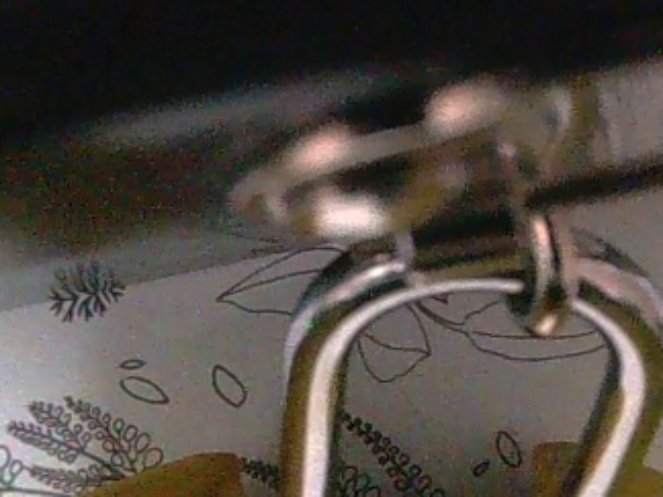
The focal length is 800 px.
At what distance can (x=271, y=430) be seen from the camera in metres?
0.10

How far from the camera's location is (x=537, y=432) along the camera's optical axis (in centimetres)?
9.7

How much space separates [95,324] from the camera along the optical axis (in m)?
0.10

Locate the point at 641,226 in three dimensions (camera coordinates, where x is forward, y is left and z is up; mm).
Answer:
(97, -39, 3)

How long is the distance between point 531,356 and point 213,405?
0.128 feet

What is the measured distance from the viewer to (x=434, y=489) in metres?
0.10

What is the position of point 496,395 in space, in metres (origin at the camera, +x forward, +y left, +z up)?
(0.097, -0.020, -0.018)

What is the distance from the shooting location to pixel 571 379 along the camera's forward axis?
9.7 cm

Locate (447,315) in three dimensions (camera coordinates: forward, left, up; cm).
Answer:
(9.8, -1.4, -0.8)

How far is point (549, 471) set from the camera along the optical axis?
85mm

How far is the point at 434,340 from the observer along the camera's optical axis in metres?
0.10

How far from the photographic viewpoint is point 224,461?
0.09 metres

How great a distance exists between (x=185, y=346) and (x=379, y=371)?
0.95 inches

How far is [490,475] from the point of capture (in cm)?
9.7
